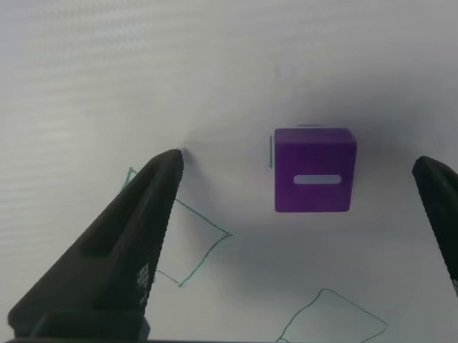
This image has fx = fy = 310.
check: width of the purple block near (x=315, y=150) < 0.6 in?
no

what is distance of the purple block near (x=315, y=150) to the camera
The purple block near (x=315, y=150) sits about 11.1 cm away.

